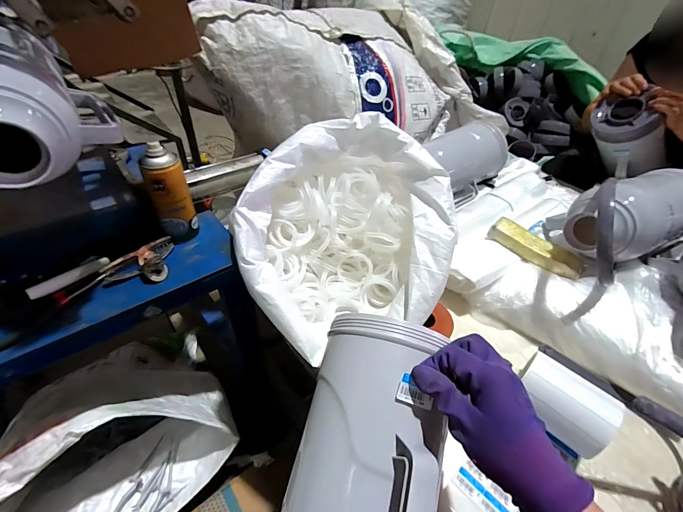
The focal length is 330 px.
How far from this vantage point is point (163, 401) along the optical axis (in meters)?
0.679

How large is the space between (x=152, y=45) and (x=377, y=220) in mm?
505

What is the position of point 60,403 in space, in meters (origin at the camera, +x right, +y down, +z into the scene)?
(-0.550, 0.289, 0.647)

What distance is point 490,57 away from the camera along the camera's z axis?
1647 mm

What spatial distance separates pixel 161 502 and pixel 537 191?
112.1cm

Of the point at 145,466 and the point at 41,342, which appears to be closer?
the point at 41,342

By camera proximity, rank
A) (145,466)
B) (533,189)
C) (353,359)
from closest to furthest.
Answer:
1. (353,359)
2. (145,466)
3. (533,189)

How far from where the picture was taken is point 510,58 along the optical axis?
64.63 inches

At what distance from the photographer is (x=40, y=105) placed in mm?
373

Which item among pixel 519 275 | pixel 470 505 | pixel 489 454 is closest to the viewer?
pixel 489 454

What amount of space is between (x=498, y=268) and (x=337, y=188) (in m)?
0.336

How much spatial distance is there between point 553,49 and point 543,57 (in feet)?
0.204

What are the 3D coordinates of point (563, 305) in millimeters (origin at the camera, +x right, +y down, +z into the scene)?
(377, 85, 562)

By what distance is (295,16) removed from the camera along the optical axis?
0.706m

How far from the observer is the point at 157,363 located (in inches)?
38.24

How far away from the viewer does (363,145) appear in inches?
24.06

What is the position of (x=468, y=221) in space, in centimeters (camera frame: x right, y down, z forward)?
(27.4, -7.5, 71.5)

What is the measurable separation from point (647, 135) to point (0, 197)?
1.369m

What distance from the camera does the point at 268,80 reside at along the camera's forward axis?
69.3 centimetres

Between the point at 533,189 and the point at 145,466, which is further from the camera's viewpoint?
the point at 533,189

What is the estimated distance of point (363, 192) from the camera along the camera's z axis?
585 millimetres

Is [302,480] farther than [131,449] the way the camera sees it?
No

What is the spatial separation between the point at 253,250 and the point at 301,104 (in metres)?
0.414
